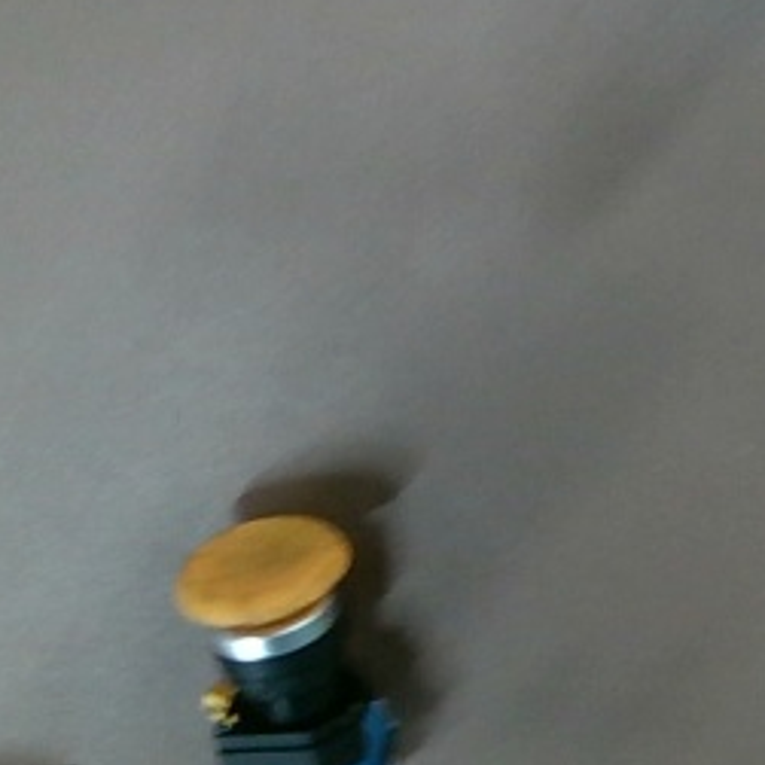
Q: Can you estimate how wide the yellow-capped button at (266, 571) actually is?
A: I'd estimate 3.8 cm.
